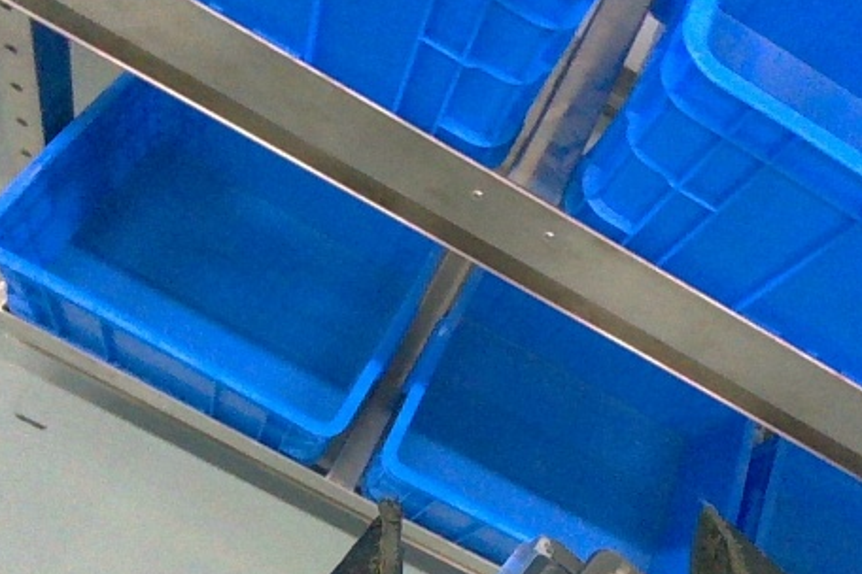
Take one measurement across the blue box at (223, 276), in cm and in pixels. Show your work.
Real size ≈ 42.1 cm
Opposite edges: (27, 170), (384, 363)
Size in the image = √((384 − 27)² + (363 − 170)²) = 406 px
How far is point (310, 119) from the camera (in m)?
0.513
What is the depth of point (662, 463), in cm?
108.3
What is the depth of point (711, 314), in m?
0.521
